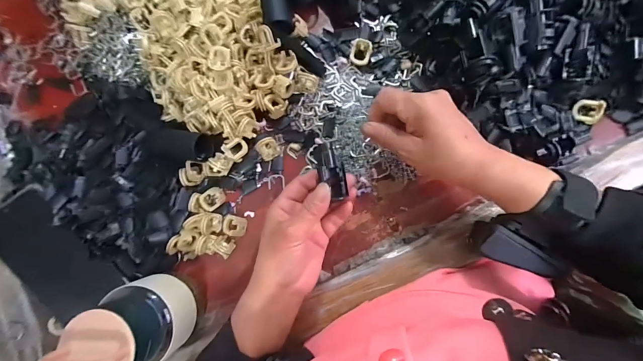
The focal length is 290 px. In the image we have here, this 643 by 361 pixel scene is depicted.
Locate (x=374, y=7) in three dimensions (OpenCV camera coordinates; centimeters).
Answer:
(6.1, -19.9, 33.8)

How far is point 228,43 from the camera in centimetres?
32.2

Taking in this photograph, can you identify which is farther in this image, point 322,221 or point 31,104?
point 31,104

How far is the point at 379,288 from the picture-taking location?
304mm

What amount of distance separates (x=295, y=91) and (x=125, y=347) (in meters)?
0.280

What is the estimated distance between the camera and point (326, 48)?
33.9cm

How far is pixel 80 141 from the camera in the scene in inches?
12.63

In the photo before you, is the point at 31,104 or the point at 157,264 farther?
the point at 31,104

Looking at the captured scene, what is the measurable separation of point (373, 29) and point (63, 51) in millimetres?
375

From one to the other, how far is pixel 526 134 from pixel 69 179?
1.573 ft

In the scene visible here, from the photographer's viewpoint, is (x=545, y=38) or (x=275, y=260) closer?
(x=275, y=260)

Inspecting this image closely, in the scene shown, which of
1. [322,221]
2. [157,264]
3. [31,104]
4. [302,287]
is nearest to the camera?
[302,287]

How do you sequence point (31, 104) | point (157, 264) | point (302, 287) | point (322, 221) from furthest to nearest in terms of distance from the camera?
point (31, 104)
point (157, 264)
point (322, 221)
point (302, 287)

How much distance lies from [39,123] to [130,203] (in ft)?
0.575

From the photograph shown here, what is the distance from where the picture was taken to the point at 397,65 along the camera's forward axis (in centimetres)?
32.3

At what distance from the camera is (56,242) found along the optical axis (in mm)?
319

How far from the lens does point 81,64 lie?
353 millimetres

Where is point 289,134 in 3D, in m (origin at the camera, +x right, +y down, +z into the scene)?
(-0.036, -0.052, 0.334)

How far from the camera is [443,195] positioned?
0.319 m

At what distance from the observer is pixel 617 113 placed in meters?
0.311

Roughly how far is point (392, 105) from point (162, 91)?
255 millimetres

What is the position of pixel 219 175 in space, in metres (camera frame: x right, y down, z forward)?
(-0.114, -0.006, 0.328)

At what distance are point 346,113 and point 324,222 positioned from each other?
124mm
